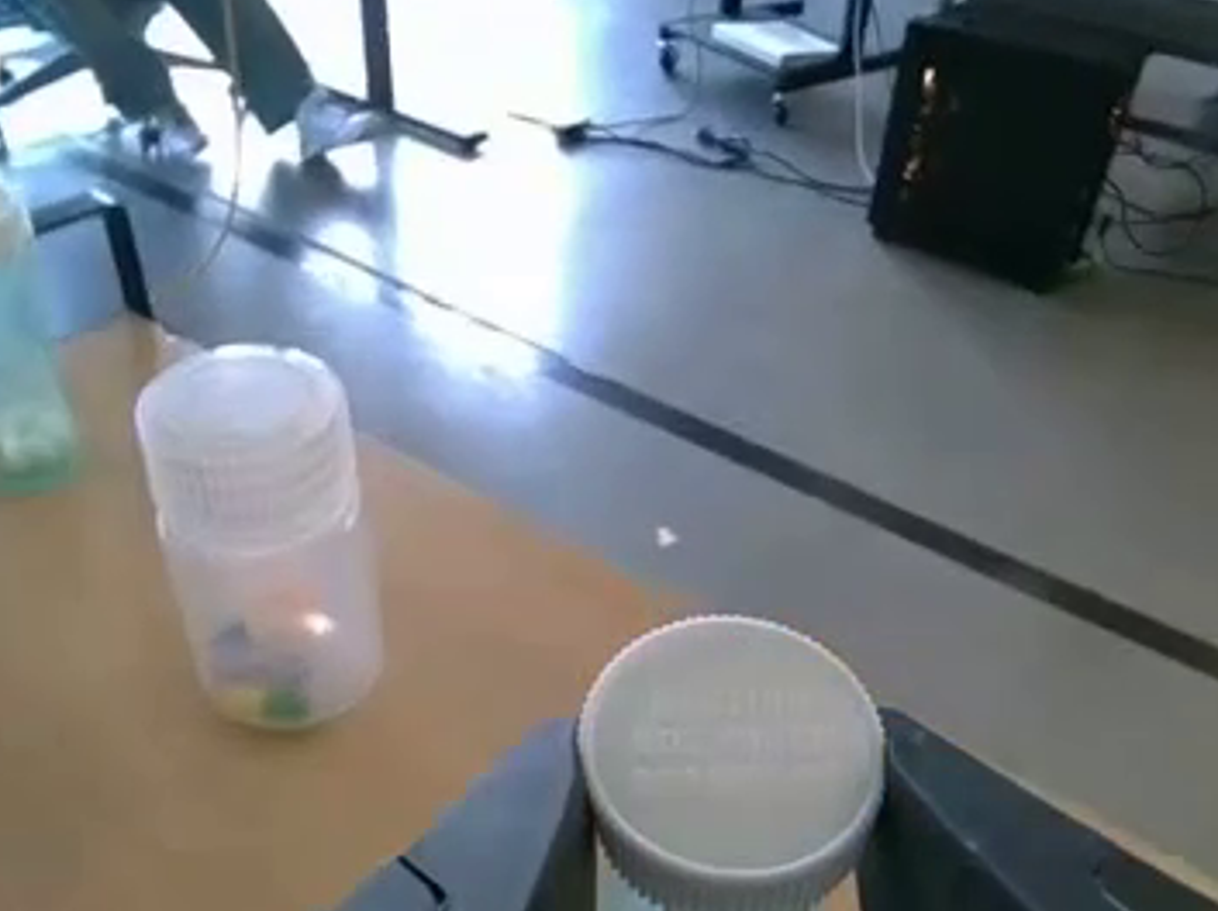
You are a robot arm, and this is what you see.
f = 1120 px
- where is the bottle at (239,412) relative to the white cap at (729,719) in camera left/right, up/down, forward/back terms? Answer in inches. Count left and down and forward as positive.
= [+3, -1, +3]
- Given a maximum jaw aperture of 1.8 inches, is the bottle too wide to be grasped between the jaws?
= no
